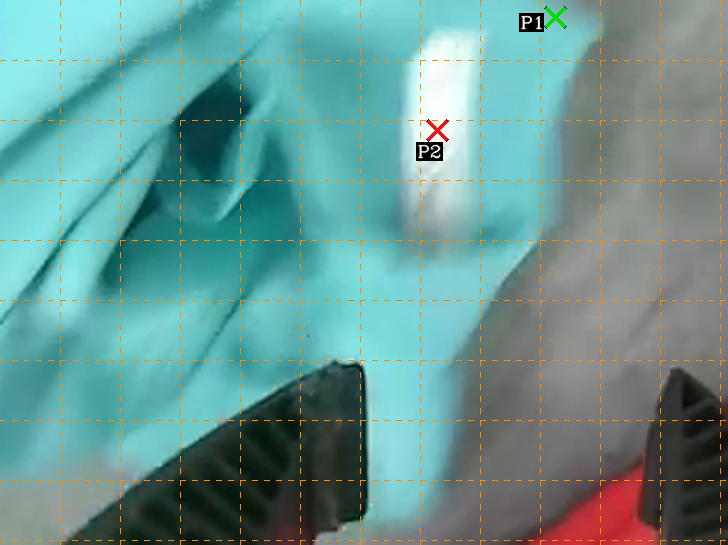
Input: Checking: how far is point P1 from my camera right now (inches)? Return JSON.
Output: {"result_in": 8.0}
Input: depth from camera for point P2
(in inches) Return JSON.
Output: {"result_in": 8.3}
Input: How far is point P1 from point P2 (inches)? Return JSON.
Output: {"result_in": 1.3}
